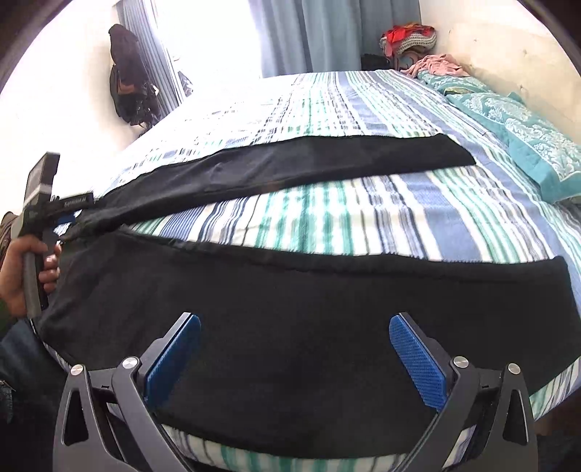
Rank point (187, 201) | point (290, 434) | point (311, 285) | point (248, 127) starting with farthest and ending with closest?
point (248, 127) → point (187, 201) → point (311, 285) → point (290, 434)

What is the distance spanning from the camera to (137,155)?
60.4 centimetres

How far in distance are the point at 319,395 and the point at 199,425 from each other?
8.9 cm

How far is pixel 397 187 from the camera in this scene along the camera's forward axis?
10.58 inches

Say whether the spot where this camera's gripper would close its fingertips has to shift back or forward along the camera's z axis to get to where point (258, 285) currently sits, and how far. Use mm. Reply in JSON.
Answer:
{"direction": "forward", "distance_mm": 53}

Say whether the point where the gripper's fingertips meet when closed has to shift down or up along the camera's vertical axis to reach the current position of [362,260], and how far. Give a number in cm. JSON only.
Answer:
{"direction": "up", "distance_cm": 2.7}

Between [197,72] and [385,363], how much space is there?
11.991 feet

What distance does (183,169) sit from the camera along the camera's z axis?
38.6cm

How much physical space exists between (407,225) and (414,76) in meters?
1.474

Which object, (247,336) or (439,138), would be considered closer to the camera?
(247,336)

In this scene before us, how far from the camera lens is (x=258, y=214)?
0.840 feet

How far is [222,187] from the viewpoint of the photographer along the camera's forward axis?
298 mm

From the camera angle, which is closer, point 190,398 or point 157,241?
point 190,398

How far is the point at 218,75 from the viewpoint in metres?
2.268

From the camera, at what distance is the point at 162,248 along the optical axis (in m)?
0.225

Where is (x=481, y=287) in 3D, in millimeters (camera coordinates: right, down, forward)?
(165, 34, 143)

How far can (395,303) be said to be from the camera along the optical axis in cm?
15.5

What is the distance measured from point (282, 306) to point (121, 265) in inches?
8.42

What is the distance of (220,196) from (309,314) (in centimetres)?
21.2

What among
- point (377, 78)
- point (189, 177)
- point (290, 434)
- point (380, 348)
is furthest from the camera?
point (377, 78)

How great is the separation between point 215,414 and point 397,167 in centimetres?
37.0

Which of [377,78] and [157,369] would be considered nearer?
[157,369]

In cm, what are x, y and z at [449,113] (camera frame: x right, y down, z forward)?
(50.3, -44.0, 48.8)

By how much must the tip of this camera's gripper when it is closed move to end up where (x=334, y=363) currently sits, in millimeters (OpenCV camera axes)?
(26, 40, 5)

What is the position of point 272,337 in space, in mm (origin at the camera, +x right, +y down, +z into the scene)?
(-16, 64, 152)

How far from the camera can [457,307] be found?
140 mm

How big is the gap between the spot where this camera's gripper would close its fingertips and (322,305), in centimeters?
4.1
